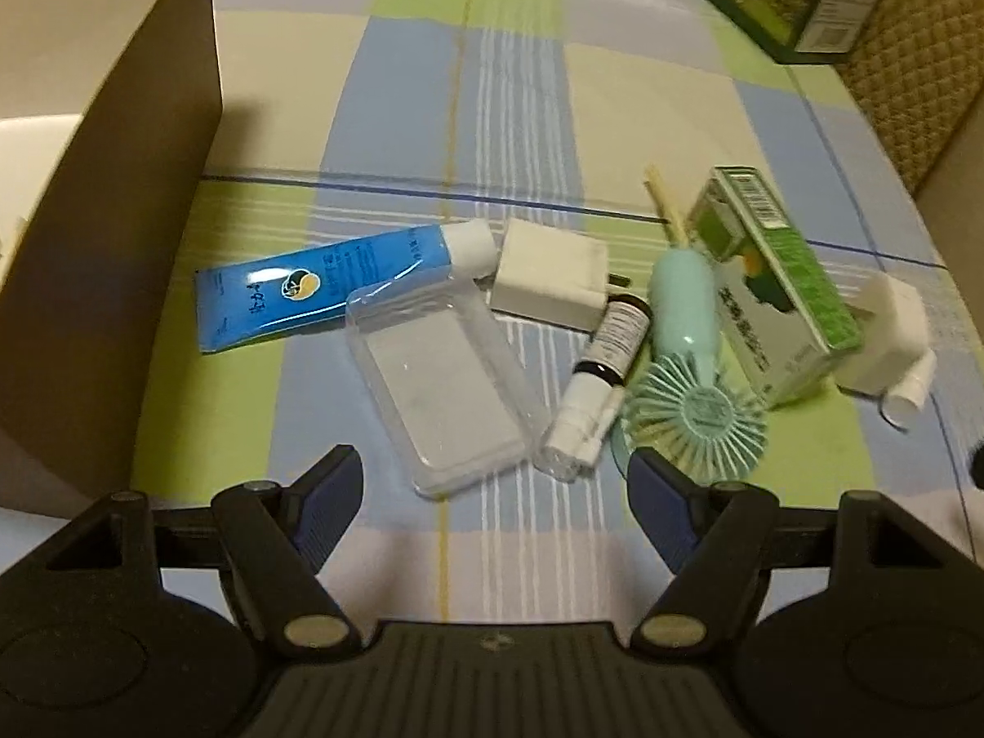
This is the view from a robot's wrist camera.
Asked which side of the white plug adapter the blue tube is on, which answer would be the truth, left or right?
a: left
b: right

a

Were this image turned on its side clockwise, would the white plug adapter be shown below or above the blue tube?
a: above
b: below

b

Which way should a virtual pan shift the view, left or right, so that the mint hand fan drifts toward the edge?
a: left
b: right

a

